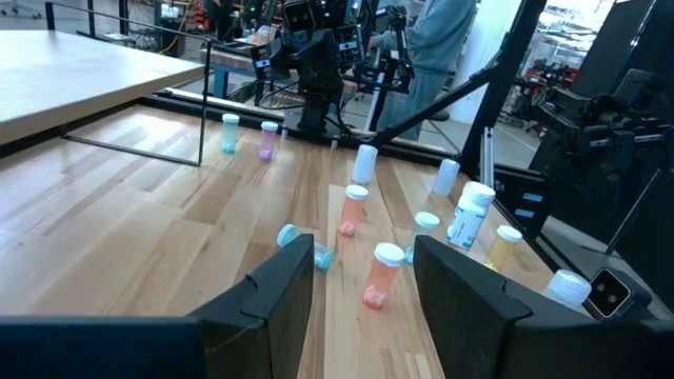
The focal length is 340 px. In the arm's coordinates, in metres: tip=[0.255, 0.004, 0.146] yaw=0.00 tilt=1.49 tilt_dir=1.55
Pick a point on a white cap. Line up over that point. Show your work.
White cap: at (390, 254)
Where the gripper would land: below the image
Gap right in the image: about 0.058 m
Gap up in the image: about 0.164 m
Image right, in the arm's axes = (cos(yaw), sin(yaw)) = (cos(0.00), sin(0.00)) = (1.000, 0.000)
Image up, in the arm's axes = (-sin(yaw), cos(yaw)) = (0.000, 1.000)
Move = gap right * image right + gap up * image up = 0.058 * (1.000, 0.000) + 0.164 * (0.000, 1.000) = (0.058, 0.164) m
Goal = tip + move = (0.255, 0.004) + (0.058, 0.164) = (0.313, 0.168) m
Length of the move = sqrt(0.058^2 + 0.164^2) = 0.174 m
Lined up already (within 0.02 m)? 0.174 >= 0.02, so no
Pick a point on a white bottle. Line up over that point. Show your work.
White bottle: at (478, 195)
Where the gripper would land: below the image
Gap right in the image: about 0.194 m
Gap up in the image: about 0.314 m
Image right, in the arm's axes = (cos(yaw), sin(yaw)) = (cos(0.00), sin(0.00)) = (1.000, 0.000)
Image up, in the arm's axes = (-sin(yaw), cos(yaw)) = (0.000, 1.000)
Move = gap right * image right + gap up * image up = 0.194 * (1.000, 0.000) + 0.314 * (0.000, 1.000) = (0.194, 0.314) m
Goal = tip + move = (0.255, 0.004) + (0.194, 0.314) = (0.449, 0.318) m
Length of the move = sqrt(0.194^2 + 0.314^2) = 0.369 m
Lined up already (within 0.02 m)? 0.369 >= 0.02, so no
